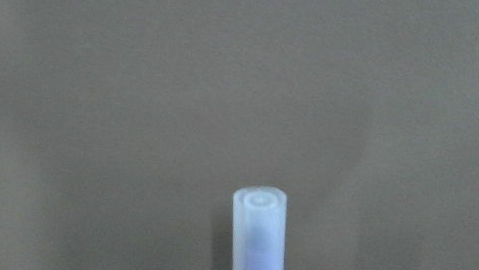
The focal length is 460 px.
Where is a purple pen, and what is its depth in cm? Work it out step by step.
Location: (260, 208)
Edges: (233, 266), (284, 267)
Size in the image = √((284 - 233)² + (267 - 266)²) = 51 px
True size ≈ 1.5 cm
Distance = focal length × true size / size in the image = 460 × 1.5 / 51 = 13.5 cm
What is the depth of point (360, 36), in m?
0.162
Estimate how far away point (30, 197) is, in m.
0.186
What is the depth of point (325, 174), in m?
0.175
